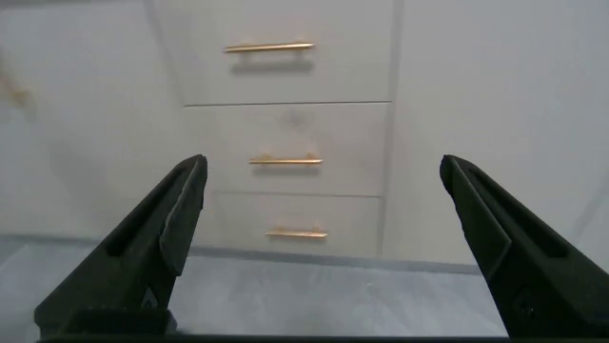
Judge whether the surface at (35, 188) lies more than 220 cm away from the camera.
No.
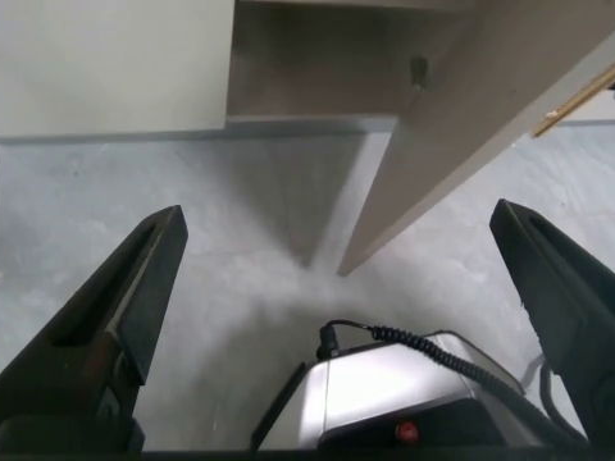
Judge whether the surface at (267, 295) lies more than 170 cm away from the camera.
No.
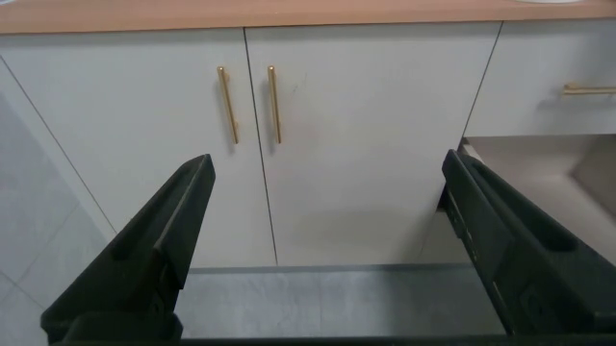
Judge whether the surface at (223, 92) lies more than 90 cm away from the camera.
No.
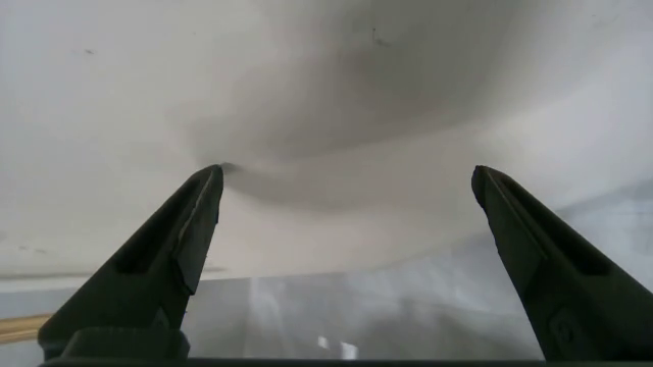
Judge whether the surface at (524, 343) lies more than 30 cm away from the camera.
Yes.
